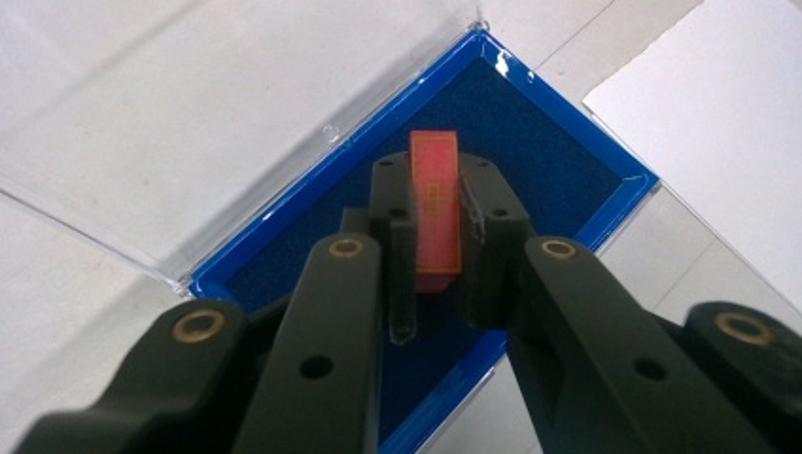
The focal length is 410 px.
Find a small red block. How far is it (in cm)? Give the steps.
Pixel: (435, 212)
Edges: (432, 132), (441, 290)
Size in pixels = √((441 - 432)² + (290 - 132)²) = 158 px
Physical size ≈ 4.2 cm
Depth = focal length × physical size / size in pixels = 410 × 4.2 / 158 = 10.9 cm
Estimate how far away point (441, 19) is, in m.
0.17
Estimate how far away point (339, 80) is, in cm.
15.8
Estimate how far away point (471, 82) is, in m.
0.14
